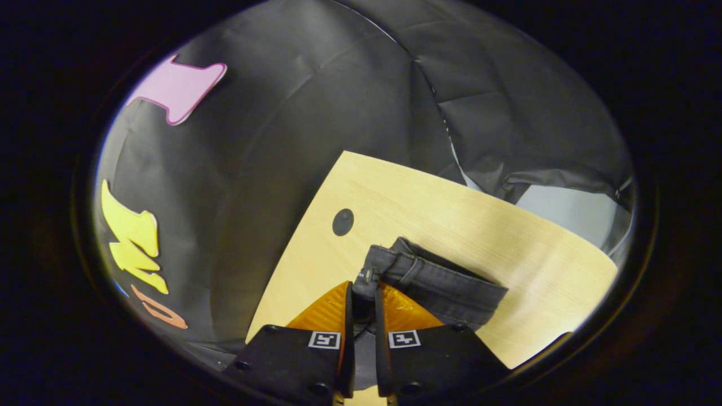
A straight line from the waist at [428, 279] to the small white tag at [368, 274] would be 5.2cm long.
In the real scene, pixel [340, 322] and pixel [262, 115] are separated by 40.7cm, point to point.
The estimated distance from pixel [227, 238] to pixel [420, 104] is 67.2cm.
